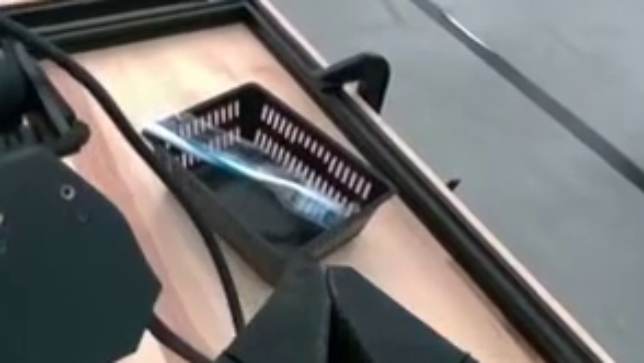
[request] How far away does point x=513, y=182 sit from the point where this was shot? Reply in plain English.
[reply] Measured from the camera, point x=513, y=182 is 78.3 in away.
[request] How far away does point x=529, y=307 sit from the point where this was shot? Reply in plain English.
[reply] Measured from the camera, point x=529, y=307 is 19.8 in away.
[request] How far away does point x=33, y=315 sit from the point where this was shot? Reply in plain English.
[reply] Measured from the camera, point x=33, y=315 is 8.6 in away.
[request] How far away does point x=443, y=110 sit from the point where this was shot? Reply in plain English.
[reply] Measured from the camera, point x=443, y=110 is 85.7 in away.
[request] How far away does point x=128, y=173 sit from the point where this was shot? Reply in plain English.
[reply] Measured from the camera, point x=128, y=173 is 21.7 in away.
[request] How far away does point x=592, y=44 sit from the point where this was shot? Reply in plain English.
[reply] Measured from the camera, point x=592, y=44 is 102.4 in away.
